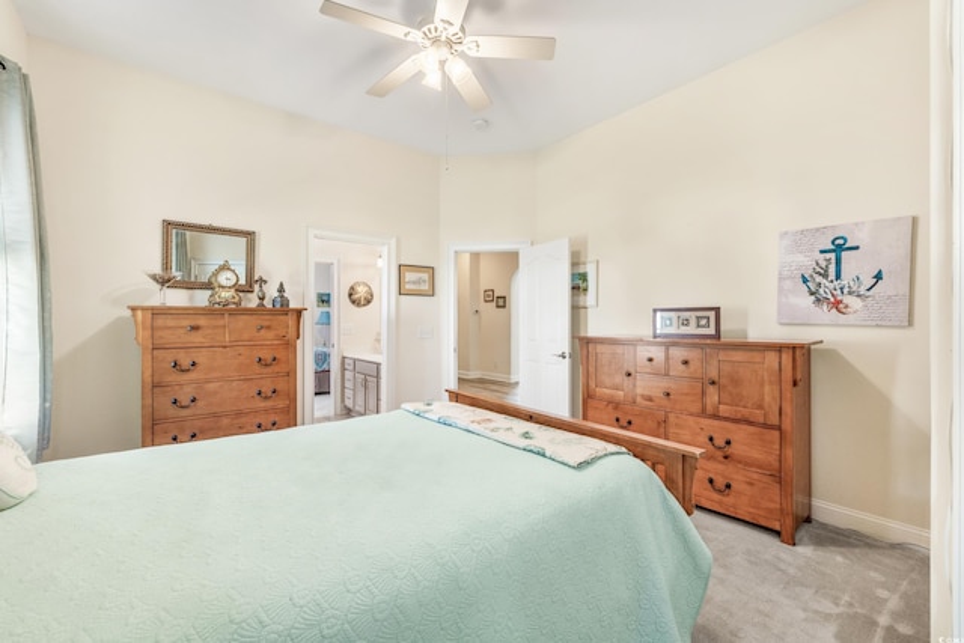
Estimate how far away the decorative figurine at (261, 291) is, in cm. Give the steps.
Edges: (261, 275), (262, 307)
Actual size ≈ 26.1 cm
Size in the image = √((262 - 261)² + (307 - 275)²) = 32 px
Focal length ≈ 420 px
Depth = focal length × actual size / size in the image = 420 × 26.1 / 32 = 342.6 cm
